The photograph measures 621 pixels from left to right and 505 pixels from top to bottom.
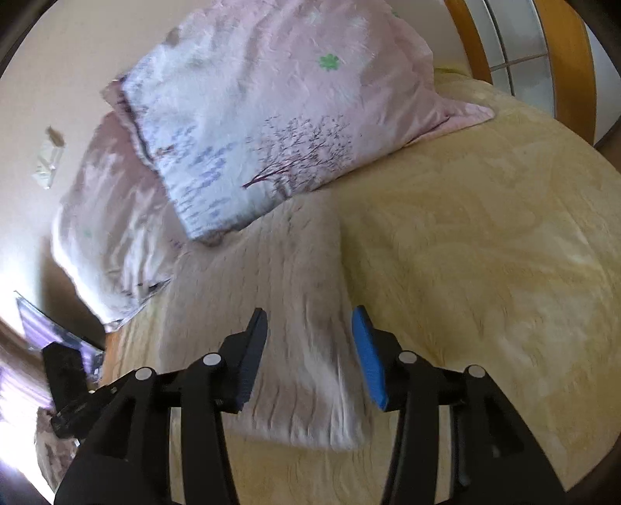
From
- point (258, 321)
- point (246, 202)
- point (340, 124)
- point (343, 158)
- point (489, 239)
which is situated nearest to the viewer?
point (258, 321)

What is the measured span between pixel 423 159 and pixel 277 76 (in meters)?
0.186

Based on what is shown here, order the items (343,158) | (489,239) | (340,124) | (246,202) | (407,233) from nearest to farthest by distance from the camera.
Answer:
(489,239) < (407,233) < (340,124) < (343,158) < (246,202)

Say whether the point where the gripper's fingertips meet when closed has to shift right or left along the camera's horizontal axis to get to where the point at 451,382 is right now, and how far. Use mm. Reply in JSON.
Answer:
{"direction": "right", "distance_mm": 50}

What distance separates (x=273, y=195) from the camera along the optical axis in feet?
0.943

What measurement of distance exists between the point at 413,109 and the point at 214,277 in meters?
0.307

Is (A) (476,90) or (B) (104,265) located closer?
(A) (476,90)

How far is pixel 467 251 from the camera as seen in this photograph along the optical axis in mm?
158

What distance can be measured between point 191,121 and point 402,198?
0.275 m

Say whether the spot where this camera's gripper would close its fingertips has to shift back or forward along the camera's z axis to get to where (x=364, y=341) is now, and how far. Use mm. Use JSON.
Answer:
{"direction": "back", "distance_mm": 32}

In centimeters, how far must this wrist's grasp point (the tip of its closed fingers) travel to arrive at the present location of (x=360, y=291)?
7.8

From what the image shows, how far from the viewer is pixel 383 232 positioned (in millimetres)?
214

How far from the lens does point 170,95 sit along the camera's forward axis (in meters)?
0.243

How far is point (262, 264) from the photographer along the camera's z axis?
0.760 feet

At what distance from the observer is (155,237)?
35.9cm

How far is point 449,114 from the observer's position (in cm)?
23.4

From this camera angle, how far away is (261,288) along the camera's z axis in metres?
0.213

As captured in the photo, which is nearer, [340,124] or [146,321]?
[340,124]

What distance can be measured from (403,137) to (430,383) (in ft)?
0.859

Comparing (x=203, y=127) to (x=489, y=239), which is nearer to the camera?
(x=489, y=239)

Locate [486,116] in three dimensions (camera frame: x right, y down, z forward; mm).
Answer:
(228, -176, 207)

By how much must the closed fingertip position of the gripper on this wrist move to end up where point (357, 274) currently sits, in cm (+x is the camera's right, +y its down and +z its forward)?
(4.0, -1.8, 7.7)

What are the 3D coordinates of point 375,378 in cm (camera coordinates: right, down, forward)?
(2.4, 4.6, 7.6)

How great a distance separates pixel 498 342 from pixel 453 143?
22.1 centimetres

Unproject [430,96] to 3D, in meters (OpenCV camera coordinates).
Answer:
(0.157, -0.205, 0.233)

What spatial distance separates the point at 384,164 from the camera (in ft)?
0.861
